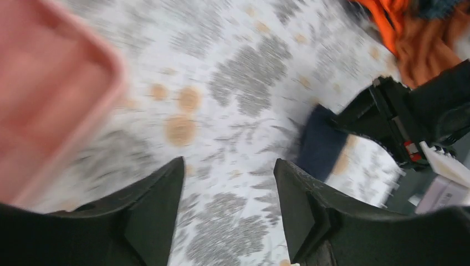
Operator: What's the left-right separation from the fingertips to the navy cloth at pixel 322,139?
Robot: Looks like 0.120 metres to the right.
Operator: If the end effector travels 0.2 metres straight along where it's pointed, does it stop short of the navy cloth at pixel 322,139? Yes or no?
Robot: no
